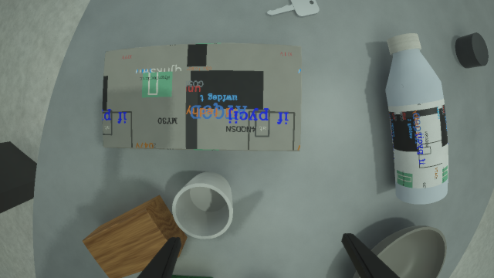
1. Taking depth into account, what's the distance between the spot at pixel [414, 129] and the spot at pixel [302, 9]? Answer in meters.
0.136 metres
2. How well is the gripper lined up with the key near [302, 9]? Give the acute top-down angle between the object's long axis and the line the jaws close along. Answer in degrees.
19°
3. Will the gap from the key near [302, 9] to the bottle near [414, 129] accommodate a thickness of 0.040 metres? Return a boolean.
True
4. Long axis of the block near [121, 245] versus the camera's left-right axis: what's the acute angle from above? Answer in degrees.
28°
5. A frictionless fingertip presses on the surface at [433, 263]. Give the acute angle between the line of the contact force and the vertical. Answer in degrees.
63°
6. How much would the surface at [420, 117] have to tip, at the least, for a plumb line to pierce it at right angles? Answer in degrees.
38°
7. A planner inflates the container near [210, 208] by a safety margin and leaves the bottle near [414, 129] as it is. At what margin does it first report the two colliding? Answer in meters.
0.143 metres
